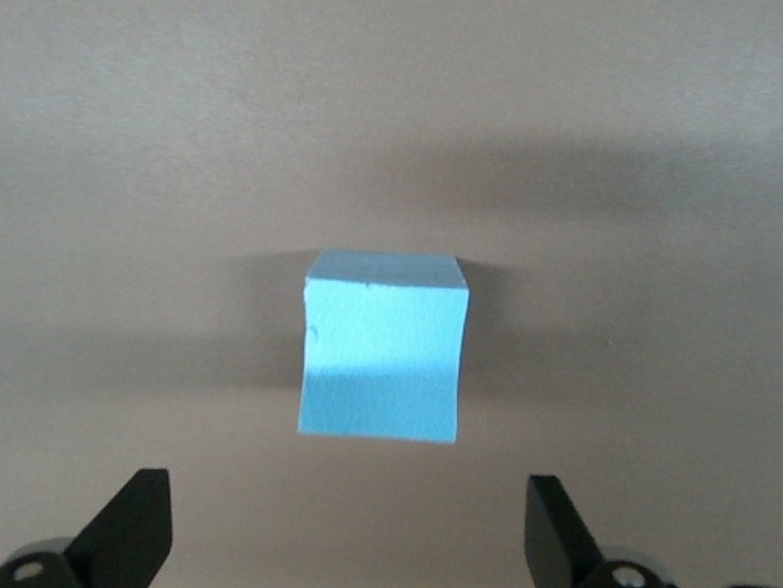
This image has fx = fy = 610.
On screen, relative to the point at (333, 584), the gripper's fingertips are higher.
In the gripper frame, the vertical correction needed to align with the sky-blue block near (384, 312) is 1.9 inches up.
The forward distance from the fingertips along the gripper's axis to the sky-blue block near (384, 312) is 2.0 inches.
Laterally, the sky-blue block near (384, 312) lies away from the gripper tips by 0.4 inches right.
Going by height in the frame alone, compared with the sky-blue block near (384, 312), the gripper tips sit lower.
